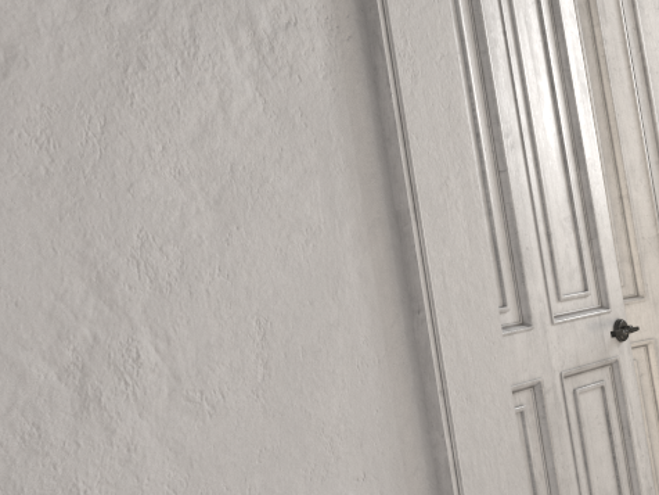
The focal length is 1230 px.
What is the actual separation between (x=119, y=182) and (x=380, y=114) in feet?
3.06

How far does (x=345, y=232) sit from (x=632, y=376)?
4.94ft

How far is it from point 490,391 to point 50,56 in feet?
5.41

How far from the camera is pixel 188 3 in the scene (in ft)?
9.84

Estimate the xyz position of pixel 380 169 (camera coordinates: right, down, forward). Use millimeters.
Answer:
(141, -216, 3416)

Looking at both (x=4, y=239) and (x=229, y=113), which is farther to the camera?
(x=229, y=113)

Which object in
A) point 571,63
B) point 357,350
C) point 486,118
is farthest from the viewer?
point 571,63

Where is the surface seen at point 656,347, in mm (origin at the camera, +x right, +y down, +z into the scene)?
(1312, 403, 4840)

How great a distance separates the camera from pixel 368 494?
320 cm

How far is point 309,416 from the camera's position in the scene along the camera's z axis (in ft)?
10.1

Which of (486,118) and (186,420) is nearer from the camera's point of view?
(186,420)

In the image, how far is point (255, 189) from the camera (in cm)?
307

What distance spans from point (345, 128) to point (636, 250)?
6.42ft

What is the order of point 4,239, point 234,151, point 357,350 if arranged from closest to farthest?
point 4,239 → point 234,151 → point 357,350

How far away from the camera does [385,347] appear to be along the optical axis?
333 centimetres

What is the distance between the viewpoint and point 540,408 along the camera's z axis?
3851mm

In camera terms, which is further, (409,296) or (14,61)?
(409,296)

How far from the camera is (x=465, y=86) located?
383cm

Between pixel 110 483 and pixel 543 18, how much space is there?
2349 mm

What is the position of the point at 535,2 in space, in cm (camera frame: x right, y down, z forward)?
(71, -86, 421)

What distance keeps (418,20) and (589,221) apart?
1056 millimetres

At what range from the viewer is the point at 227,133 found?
303 centimetres

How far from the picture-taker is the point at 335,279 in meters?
3.23
